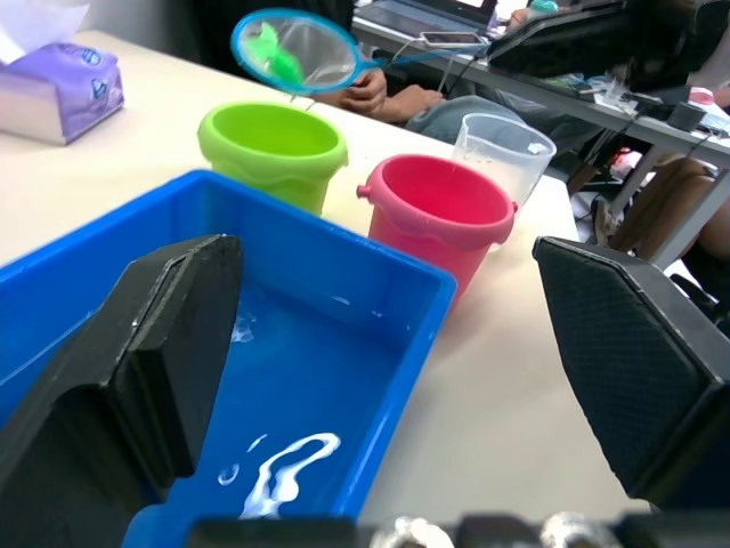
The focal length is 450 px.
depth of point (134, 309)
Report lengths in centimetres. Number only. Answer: 6.2
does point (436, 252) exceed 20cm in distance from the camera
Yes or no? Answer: Yes.
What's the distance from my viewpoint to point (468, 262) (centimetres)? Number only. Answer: 33.0
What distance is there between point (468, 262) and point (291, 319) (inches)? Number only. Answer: 5.3
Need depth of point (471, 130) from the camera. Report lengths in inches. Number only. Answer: 17.2
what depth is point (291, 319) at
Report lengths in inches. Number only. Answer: 12.0
